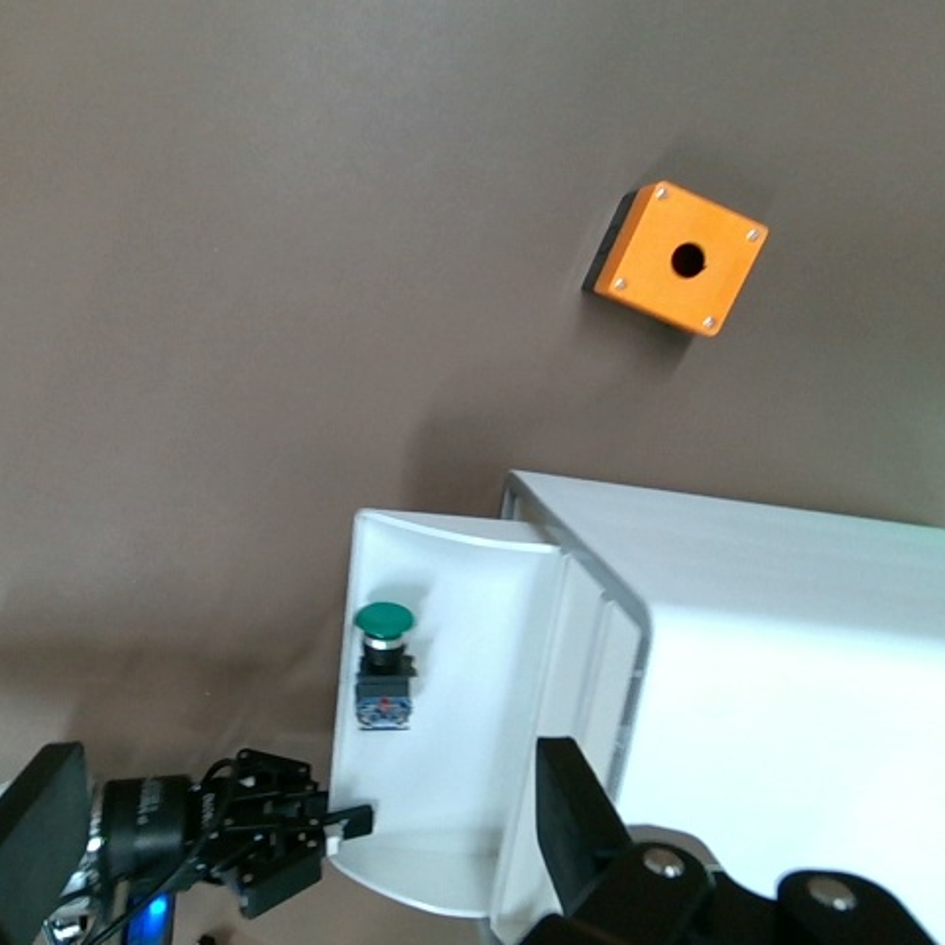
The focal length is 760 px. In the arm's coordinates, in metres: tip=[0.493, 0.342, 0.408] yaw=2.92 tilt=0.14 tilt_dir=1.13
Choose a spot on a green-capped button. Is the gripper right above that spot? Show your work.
Green-capped button: at (384, 621)
Where the gripper would land: (357, 416)
Offset right in the image ≈ 0.019 m
Offset up in the image ≈ -0.111 m
Image right, in the arm's axes = (cos(yaw), sin(yaw)) = (cos(2.92), sin(2.92)) = (-0.976, 0.220)
Image up, in the arm's axes = (-sin(yaw), cos(yaw)) = (-0.220, -0.976)
Move = offset right * image right + offset up * image up = 0.019 * (-0.976, 0.220) + (-0.111) * (-0.220, -0.976) = (0.006, 0.113) m
Target = tip + move = (0.493, 0.342) + (0.006, 0.113) = (0.499, 0.455) m
Length of the move = sqrt(0.006^2 + 0.113^2) = 0.113 m
Lined up (within 0.02 m)? 0.113 >= 0.02, so no
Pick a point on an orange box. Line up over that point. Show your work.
Orange box: at (678, 254)
Where the gripper would land: (357, 416)
Offset right in the image ≈ 0.207 m
Offset up in the image ≈ 0.111 m
Image right, in the arm's axes = (cos(yaw), sin(yaw)) = (cos(2.92), sin(2.92)) = (-0.976, 0.220)
Image up, in the arm's axes = (-sin(yaw), cos(yaw)) = (-0.220, -0.976)
Move = offset right * image right + offset up * image up = 0.207 * (-0.976, 0.220) + 0.111 * (-0.220, -0.976) = (-0.226, -0.063) m
Target = tip + move = (0.493, 0.342) + (-0.226, -0.063) = (0.267, 0.279) m
Length of the move = sqrt((-0.226)^2 + (-0.063)^2) = 0.235 m
Lined up to begin with (within 0.02 m)? 0.235 >= 0.02, so no
